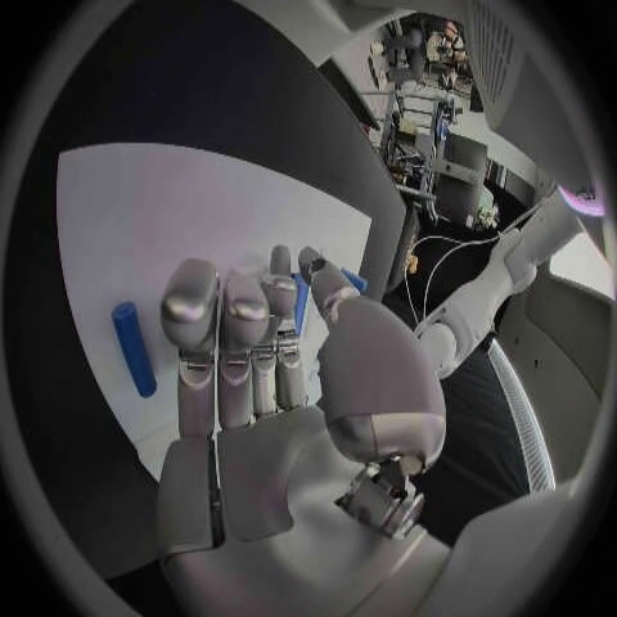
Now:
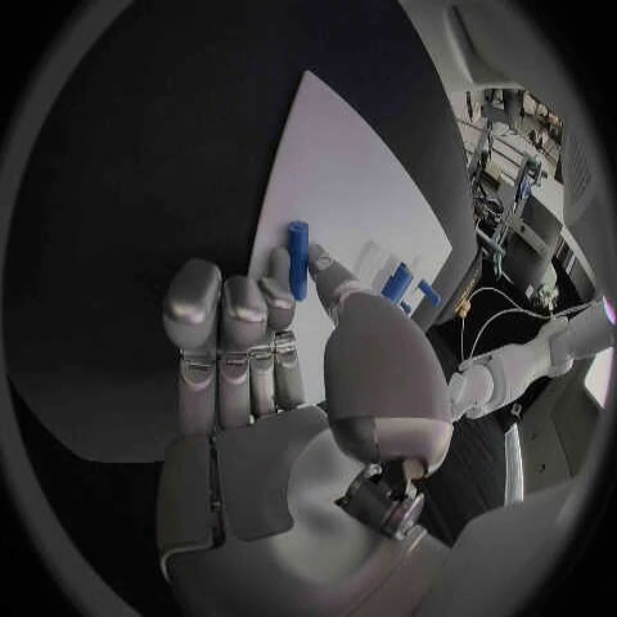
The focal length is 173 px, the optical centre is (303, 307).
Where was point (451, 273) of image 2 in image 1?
[383, 242]
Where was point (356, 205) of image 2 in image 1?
[186, 244]
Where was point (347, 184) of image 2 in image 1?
[160, 230]
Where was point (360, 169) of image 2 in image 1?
[171, 201]
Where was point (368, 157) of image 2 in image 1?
[177, 180]
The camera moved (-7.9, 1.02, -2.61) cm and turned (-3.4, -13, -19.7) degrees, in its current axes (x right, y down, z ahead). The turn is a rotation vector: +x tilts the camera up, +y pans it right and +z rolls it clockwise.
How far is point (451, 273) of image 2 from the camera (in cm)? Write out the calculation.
Match in image 1: (383, 242)
Lens distortion: too large to triangulate
Estimated depth ≈ 38.0 cm
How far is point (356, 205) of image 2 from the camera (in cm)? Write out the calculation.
Match in image 1: (186, 244)
Lens distortion: too large to triangulate
Estimated depth ≈ 12.7 cm
